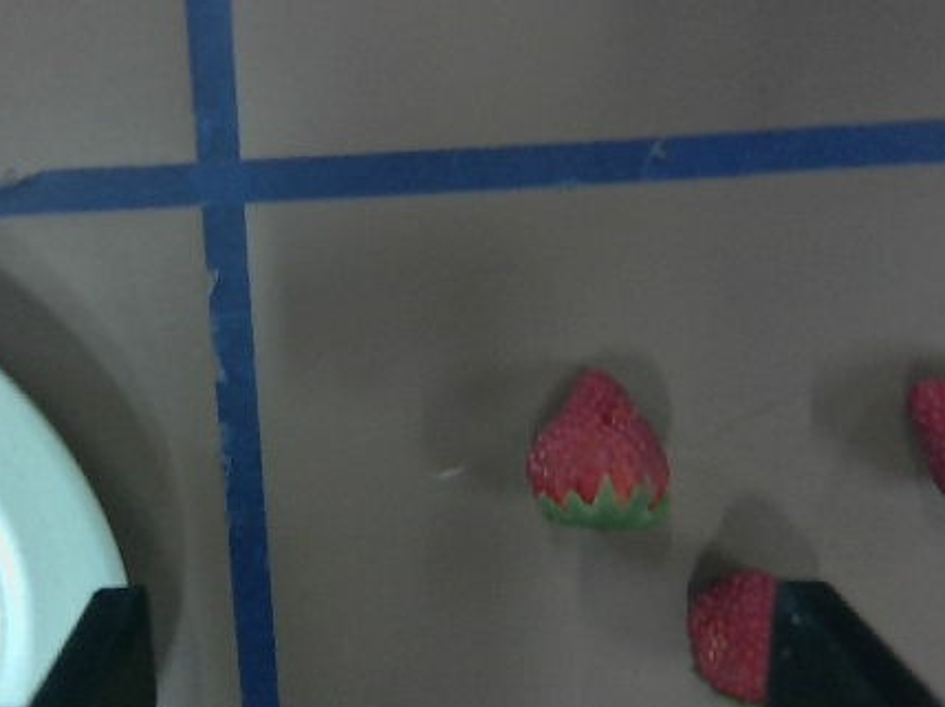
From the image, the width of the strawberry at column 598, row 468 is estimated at 3 centimeters.
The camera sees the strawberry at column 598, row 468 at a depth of 23 centimeters.
